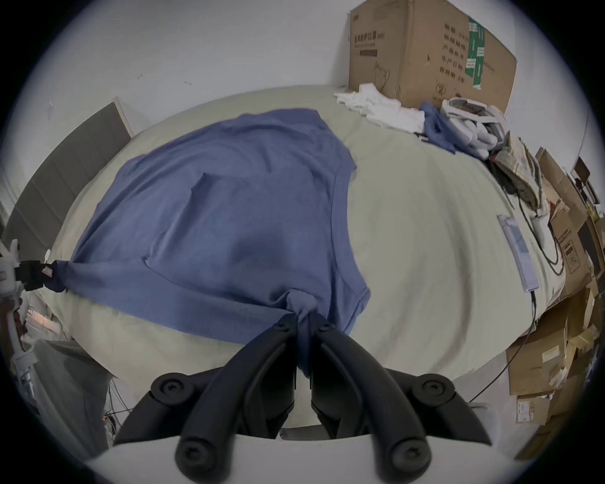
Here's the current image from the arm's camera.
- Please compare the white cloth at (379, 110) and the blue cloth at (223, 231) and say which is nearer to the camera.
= blue cloth
